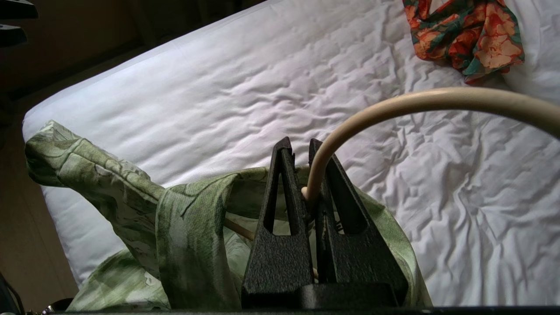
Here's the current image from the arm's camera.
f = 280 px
Camera distance of the point at (472,75) in cm?
69.0 centimeters.
Camera distance of the point at (428,231) in cm?
55.0 centimeters.
Camera distance of the point at (527,280) in cm?
52.2 centimeters.
Camera distance of the point at (539,242) in cm?
55.5 centimeters.
